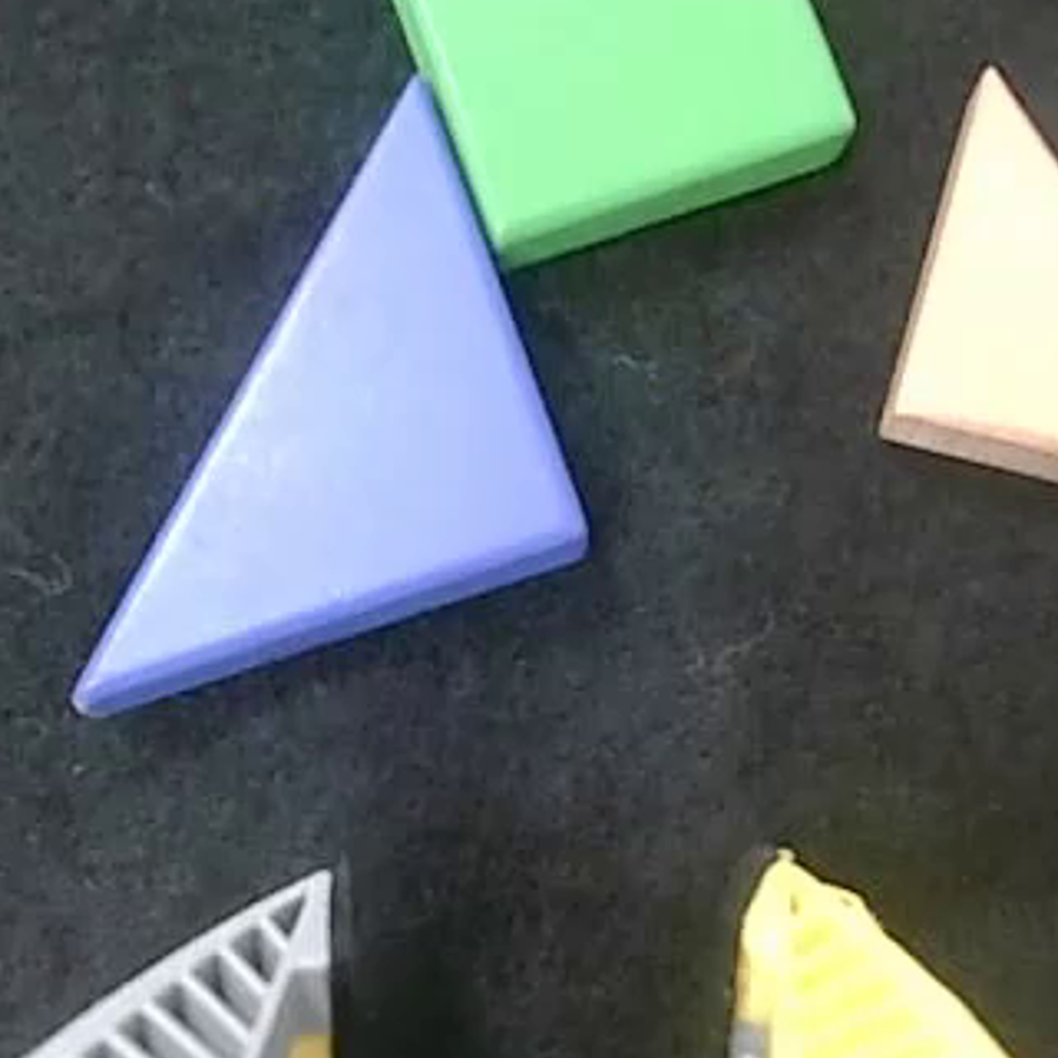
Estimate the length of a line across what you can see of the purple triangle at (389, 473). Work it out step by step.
True size ≈ 3.3 cm
Opposite edges: (240, 390), (561, 568)
Size in pixels = √((561 − 240)² + (568 − 390)²) = 367 px
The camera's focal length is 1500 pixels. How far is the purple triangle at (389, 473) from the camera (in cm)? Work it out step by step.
Distance from the camera = focal length × true size / size in pixels = 1500 × 3.3 / 367 = 13.5 cm
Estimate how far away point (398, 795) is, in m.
0.139
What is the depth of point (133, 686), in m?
0.132
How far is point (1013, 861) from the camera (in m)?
0.135
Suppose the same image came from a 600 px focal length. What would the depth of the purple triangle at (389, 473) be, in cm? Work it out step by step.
Distance from the camera = focal length × true size / size in pixels = 600 × 3.3 / 367 = 5.4 cm
